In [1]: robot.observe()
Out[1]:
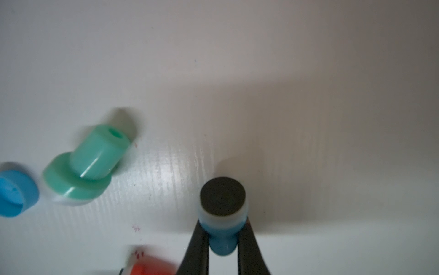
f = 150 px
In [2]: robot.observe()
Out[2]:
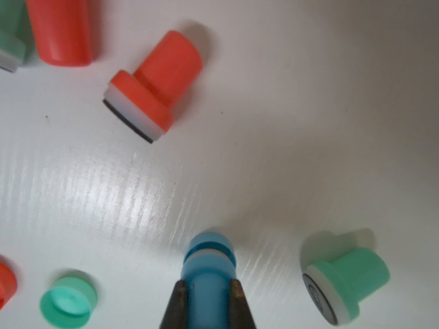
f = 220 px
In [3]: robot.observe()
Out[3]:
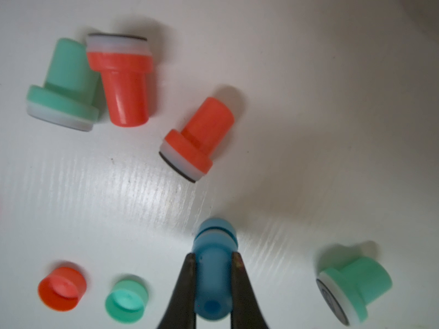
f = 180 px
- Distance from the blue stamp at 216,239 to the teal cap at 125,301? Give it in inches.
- 3.3 inches.
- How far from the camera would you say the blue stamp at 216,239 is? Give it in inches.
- 3.7 inches.
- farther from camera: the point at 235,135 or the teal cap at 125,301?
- The teal cap at 125,301.
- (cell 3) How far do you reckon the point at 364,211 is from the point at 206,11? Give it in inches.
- 5.3 inches.
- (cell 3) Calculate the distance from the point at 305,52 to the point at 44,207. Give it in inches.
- 6.4 inches.
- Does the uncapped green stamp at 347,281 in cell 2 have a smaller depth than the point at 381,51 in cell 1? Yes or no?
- No.
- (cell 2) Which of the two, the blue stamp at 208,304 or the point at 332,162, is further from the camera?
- The point at 332,162.
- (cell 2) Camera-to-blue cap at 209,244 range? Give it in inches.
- 4.2 inches.
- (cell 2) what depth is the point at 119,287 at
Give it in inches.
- 4.5 inches.
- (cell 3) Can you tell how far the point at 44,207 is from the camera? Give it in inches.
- 4.1 inches.
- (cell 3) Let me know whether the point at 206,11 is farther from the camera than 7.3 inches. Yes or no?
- No.
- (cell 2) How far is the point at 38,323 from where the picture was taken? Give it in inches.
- 4.5 inches.
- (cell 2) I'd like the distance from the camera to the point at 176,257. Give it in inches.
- 4.5 inches.
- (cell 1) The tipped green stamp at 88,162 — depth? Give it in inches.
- 2.9 inches.
